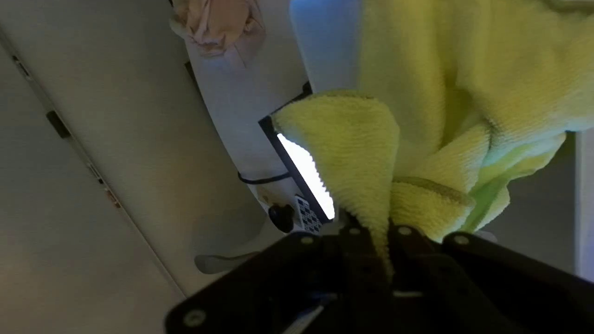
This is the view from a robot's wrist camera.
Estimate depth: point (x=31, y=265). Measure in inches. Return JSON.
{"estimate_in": 61.8}
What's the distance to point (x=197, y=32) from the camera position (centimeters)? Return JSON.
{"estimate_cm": 73.3}
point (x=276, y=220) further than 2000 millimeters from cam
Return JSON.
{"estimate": false}
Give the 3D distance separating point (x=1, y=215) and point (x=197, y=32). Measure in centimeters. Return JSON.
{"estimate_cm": 141.7}
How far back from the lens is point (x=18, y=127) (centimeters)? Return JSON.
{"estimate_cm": 150.1}
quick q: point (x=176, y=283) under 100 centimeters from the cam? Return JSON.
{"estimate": false}
